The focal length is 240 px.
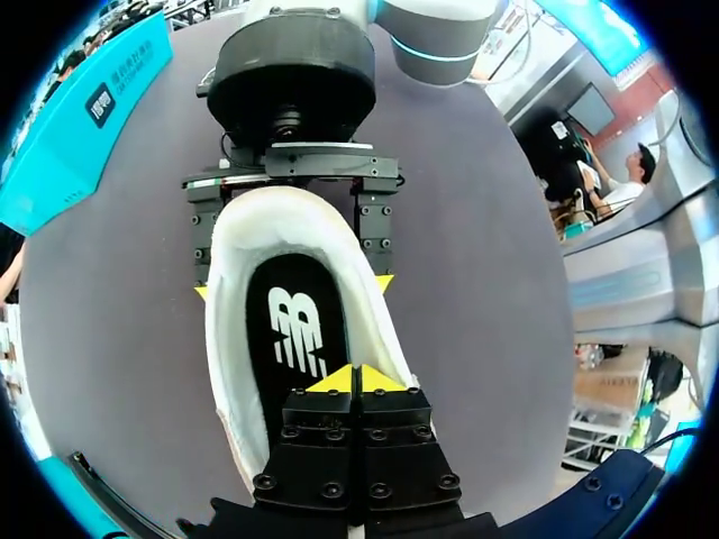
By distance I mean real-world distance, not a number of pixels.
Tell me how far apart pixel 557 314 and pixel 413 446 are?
317mm

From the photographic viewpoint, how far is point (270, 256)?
0.433 feet

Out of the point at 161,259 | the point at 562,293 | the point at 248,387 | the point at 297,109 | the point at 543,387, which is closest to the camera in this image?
the point at 297,109

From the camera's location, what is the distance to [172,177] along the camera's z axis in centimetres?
16.9

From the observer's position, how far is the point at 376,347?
0.10 metres

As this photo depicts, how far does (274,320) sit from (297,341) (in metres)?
0.02

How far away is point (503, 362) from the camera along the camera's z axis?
0.20 metres

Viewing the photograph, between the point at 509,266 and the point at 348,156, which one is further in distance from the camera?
the point at 509,266

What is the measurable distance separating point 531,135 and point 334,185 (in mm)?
1963

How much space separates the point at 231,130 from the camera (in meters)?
0.09

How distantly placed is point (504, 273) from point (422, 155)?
15.9 centimetres

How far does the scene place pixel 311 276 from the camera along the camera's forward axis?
0.463 ft

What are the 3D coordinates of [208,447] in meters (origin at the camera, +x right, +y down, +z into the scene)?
(-0.125, 0.145, 0.129)

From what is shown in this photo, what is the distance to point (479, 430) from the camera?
18.3cm

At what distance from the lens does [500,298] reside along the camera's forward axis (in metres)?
0.22

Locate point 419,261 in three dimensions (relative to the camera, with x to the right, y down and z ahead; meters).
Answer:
(0.054, -0.012, 0.204)

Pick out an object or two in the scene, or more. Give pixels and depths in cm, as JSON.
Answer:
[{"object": "black insole", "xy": [294, 327], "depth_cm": 13.5}]

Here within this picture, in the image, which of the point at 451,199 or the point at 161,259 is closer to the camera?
the point at 161,259
